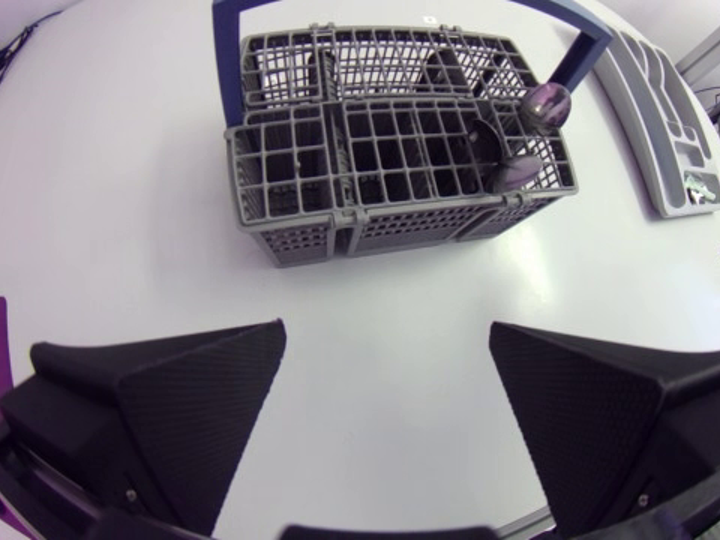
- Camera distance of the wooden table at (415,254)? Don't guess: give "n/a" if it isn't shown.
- n/a
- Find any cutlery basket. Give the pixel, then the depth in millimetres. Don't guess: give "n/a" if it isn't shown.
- (389,150), 191 millimeters
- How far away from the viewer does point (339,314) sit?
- 281 millimeters.
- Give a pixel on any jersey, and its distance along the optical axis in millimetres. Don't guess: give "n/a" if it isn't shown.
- n/a
